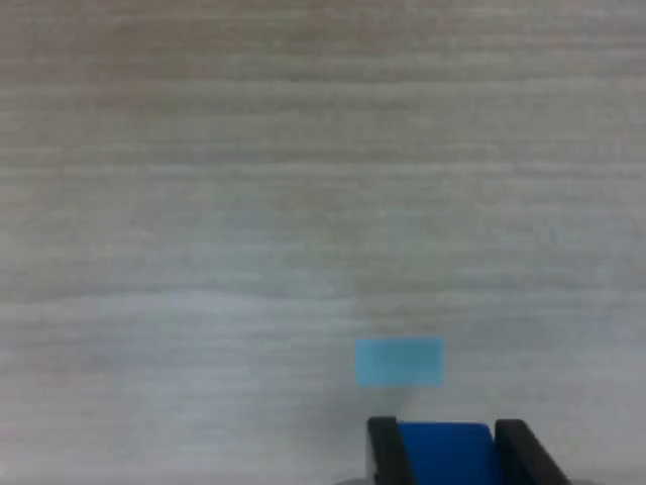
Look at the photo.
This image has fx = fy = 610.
(1) Can you tell how far the surface at 614,317 is from the camera? Use inches.
Solution: 7.2 in from the camera.
(2) I want the one farther from the camera, the surface at 405,395 or the surface at 544,191.
Solution: It would be the surface at 405,395.
(3) Estimate how far from the lens the surface at 589,227 is. Use inches.
Solution: Roughly 6.6 in from the viewpoint.
(4) Estimate the camera's range to the surface at 552,69. Use inches.
Solution: Around 5.8 in.
